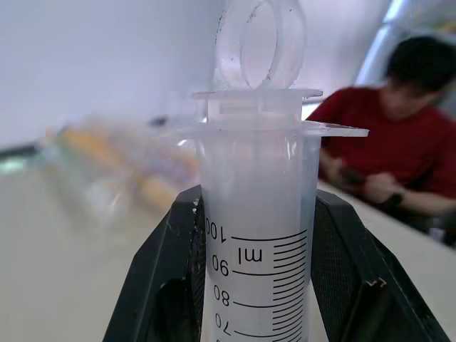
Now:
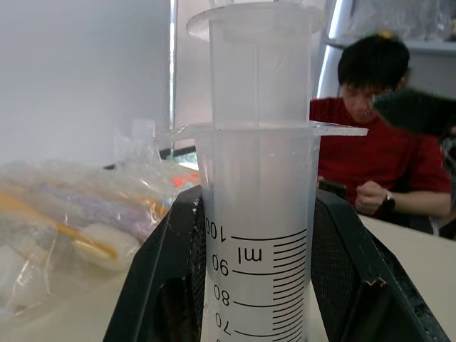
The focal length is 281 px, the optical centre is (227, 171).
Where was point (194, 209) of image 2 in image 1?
on the gripper
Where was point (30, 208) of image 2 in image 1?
[109, 156]
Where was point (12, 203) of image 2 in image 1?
[97, 149]
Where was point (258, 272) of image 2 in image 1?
moved
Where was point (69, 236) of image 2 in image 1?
[136, 182]
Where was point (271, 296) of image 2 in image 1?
moved
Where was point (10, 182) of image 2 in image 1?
[93, 131]
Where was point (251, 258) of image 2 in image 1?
moved
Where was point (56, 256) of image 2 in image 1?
[127, 195]
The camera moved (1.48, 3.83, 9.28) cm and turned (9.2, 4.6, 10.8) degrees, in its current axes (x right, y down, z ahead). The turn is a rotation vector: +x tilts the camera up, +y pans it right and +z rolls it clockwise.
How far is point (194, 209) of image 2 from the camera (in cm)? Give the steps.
In image 1: it moves with the camera, so can't triangulate
Depth by eye ≈ 7.9 cm
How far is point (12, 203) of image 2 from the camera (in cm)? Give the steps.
In image 1: (97, 149)
Lens distortion: too large to triangulate
Depth by eye ≈ 31.2 cm
